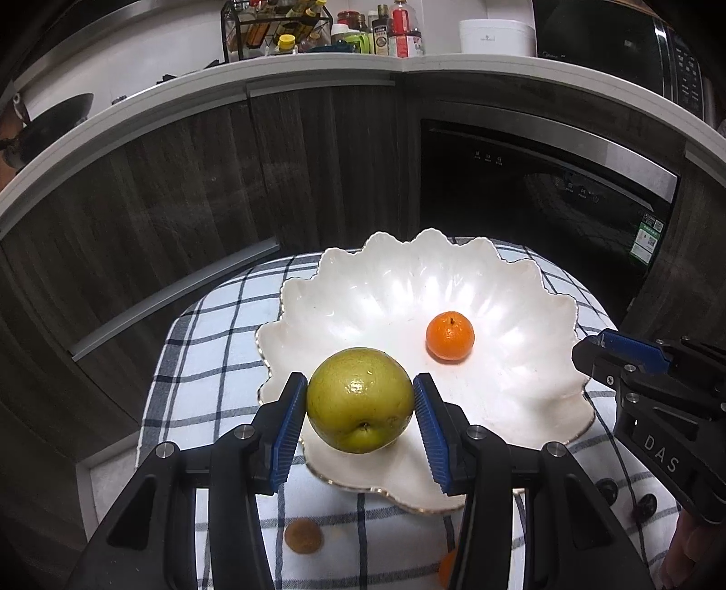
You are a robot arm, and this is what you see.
Question: How far does the camera sit from point <295, 463>?
A: 9.9 centimetres
B: 19.6 centimetres
Answer: B

Question: Is the green-yellow apple at <361, 399> in excess of 20 centimetres from the lens?
A: No
B: Yes
Answer: A

Question: How far off is the tan fruit at <303, 535> from whoever took this picture?
A: 13.8 centimetres
B: 3.5 centimetres
C: 27.3 centimetres
D: 7.0 centimetres
Answer: A

Question: Would you say point <543, 230> sits under 90 centimetres away from the camera?
A: No
B: Yes
Answer: B

